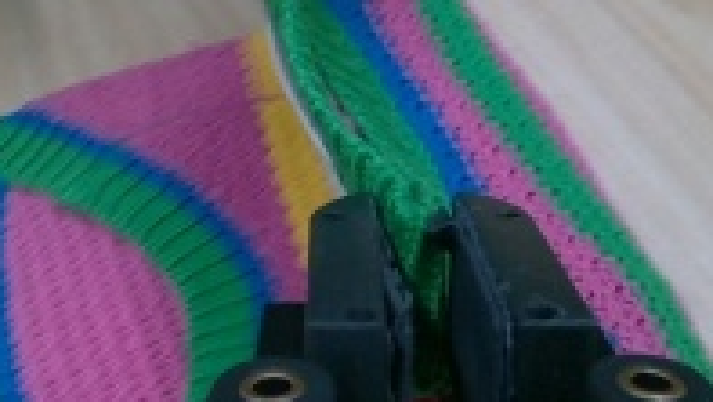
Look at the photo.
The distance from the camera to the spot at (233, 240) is 20.3 centimetres.
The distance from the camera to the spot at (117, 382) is 18.2 centimetres.
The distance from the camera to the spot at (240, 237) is 20.4 centimetres.
